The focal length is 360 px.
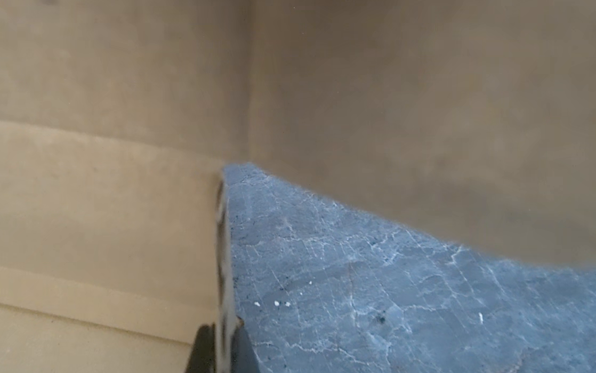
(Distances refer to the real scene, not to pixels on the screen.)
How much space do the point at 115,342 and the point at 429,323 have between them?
8.18 inches

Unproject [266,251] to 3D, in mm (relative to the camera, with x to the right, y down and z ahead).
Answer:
(-26, 45, 278)

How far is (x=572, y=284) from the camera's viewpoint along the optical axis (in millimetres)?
310

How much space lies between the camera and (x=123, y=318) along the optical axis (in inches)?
8.48

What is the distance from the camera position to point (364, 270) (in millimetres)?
285

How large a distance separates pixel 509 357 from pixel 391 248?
8.8cm

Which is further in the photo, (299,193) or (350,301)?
(299,193)

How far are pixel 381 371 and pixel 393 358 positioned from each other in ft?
0.037

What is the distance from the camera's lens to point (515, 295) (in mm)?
297

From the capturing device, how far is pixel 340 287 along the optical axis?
275 mm

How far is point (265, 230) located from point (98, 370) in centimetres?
14.1

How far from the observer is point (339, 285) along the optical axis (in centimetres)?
27.6

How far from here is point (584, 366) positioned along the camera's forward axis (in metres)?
0.280

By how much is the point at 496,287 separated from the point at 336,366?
0.131 m

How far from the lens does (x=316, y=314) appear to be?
263mm

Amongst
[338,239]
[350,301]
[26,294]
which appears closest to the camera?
[26,294]

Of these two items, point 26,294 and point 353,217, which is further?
point 353,217

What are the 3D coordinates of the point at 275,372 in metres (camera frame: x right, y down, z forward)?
(-0.017, 0.107, 0.239)

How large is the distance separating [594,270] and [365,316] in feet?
0.577

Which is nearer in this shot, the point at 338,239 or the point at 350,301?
the point at 350,301

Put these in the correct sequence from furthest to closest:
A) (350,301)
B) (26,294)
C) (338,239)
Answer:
(338,239), (350,301), (26,294)

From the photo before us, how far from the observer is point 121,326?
22.4 centimetres

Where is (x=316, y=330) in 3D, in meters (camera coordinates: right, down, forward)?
(0.009, 0.088, 0.257)
